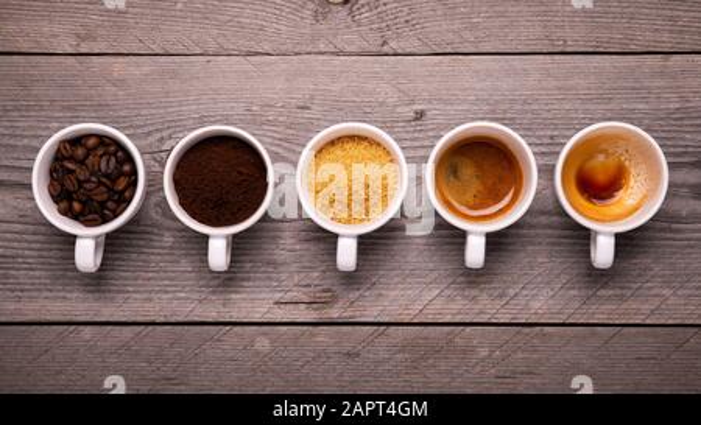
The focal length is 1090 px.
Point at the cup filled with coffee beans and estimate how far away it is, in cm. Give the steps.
Position in the image: (89, 186)
Opposite edges: (88, 271), (89, 123)
Size in pixels = sqrt((89 - 88)**2 + (271 - 123)**2) = 148 px
Physical size ~ 8.5 cm
Distance = focal length * physical size / size in pixels = 1090 * 8.5 / 148 = 62.6 cm
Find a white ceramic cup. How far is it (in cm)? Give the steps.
Position in the image: (75, 228)
Opposite edges: (80, 125), (91, 271)
Size in pixels = sqrt((91 - 80)**2 + (271 - 125)**2) = 146 px
Physical size ~ 8.4 cm
Distance = focal length * physical size / size in pixels = 1090 * 8.4 / 146 = 62.7 cm
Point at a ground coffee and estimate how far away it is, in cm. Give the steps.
Position in the image: (220, 181)
Opposite edges: (178, 192), (265, 168)
Size in pixels = sqrt((265 - 178)**2 + (192 - 168)**2) = 90 px
Physical size ~ 5.2 cm
Distance = focal length * physical size / size in pixels = 1090 * 5.2 / 90 = 63.0 cm
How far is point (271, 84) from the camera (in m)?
0.656
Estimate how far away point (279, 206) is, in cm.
65.3
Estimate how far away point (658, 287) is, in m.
0.655
